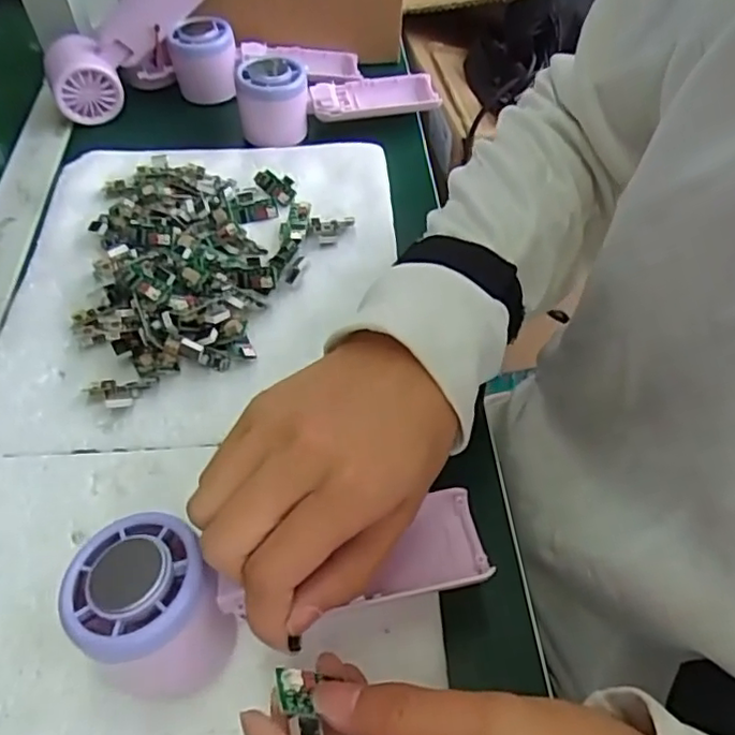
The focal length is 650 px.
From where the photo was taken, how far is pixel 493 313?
29.4 centimetres

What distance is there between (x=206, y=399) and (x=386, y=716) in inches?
8.07

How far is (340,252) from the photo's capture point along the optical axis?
44.0 centimetres

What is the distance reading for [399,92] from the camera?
0.555 metres

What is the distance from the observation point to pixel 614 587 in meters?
0.299

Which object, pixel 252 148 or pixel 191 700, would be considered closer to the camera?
pixel 191 700

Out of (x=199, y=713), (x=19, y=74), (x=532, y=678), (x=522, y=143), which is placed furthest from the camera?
(x=19, y=74)

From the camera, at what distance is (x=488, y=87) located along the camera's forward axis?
1.978ft

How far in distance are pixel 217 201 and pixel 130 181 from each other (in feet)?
0.259

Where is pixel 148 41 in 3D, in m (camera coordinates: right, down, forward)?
(-0.178, -0.266, 0.518)

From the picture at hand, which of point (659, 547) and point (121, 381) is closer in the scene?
point (659, 547)

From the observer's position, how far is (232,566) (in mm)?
238

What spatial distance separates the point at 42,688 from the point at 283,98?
0.407 metres

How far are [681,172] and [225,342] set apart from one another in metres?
0.247

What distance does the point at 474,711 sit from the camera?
0.221m

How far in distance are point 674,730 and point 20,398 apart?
0.348 m

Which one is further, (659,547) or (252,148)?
(252,148)

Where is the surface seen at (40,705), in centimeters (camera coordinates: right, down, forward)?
(-13.7, 14.0, 27.9)

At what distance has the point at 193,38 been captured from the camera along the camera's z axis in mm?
528

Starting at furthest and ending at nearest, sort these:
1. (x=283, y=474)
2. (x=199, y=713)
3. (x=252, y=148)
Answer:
(x=252, y=148), (x=199, y=713), (x=283, y=474)

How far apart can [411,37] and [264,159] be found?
259mm

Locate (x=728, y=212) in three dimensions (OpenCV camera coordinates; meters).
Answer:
(0.129, -0.056, 0.230)

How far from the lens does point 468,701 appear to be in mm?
225
